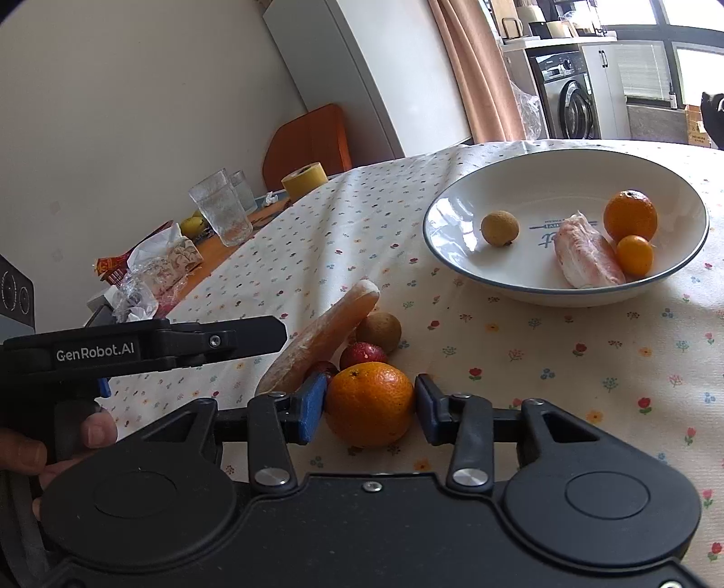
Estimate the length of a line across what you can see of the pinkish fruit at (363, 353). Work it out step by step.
True size ≈ 2.3 cm
Edge pixels: (339, 357), (384, 350)
Size in pixels = √((384 − 339)² + (357 − 350)²) = 46 px
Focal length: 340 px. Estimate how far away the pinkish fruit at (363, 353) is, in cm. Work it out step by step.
Depth = focal length × true size ÷ size in pixels = 340 × 2.3 ÷ 46 = 17.0 cm
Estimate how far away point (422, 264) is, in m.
0.258
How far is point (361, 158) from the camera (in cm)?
116.0
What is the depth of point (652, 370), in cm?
11.6
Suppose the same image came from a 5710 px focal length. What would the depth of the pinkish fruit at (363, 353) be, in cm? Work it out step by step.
Depth = focal length × true size ÷ size in pixels = 5710 × 2.3 ÷ 46 = 285.5 cm
